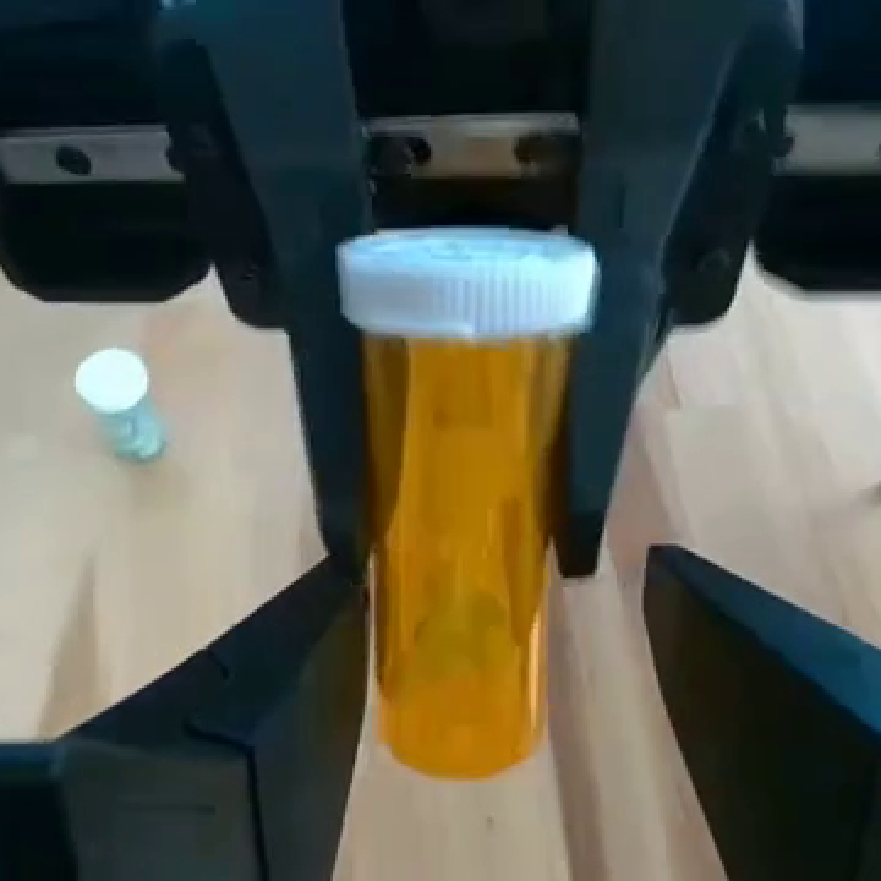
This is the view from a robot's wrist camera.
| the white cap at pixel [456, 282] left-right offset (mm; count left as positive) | 10 |
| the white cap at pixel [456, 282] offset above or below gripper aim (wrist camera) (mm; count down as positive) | -42 |
